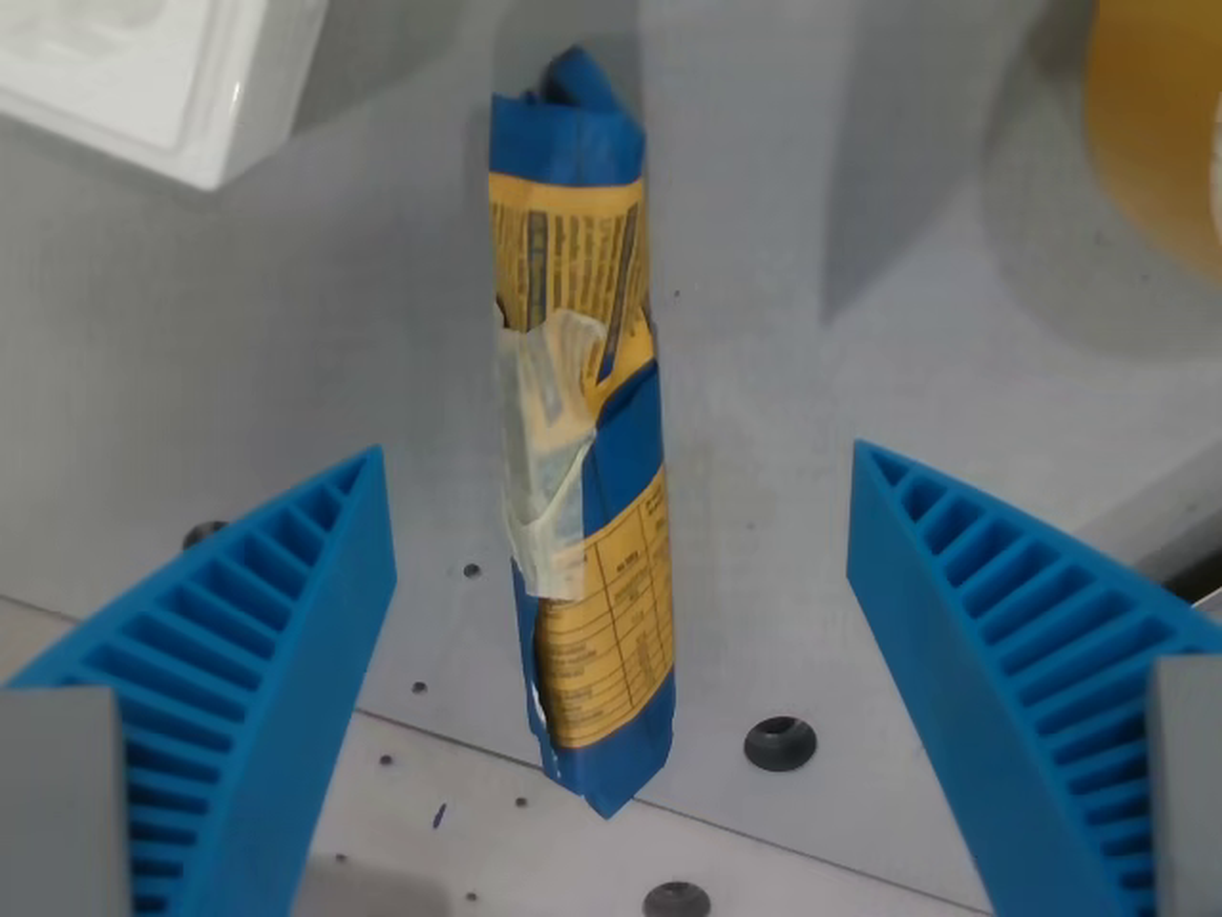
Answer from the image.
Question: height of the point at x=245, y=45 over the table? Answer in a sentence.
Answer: It's 4 cm up.

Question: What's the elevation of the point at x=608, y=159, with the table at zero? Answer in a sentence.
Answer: Its height is 3 cm.

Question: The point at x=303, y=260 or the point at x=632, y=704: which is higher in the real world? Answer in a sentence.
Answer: The point at x=632, y=704 is higher.

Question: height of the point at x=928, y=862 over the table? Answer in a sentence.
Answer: It's 0 cm up.

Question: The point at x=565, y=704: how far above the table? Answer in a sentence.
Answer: Its height is 4 cm.

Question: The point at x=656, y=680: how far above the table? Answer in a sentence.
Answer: Its height is 2 cm.

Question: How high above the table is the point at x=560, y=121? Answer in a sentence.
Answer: It's 3 cm up.

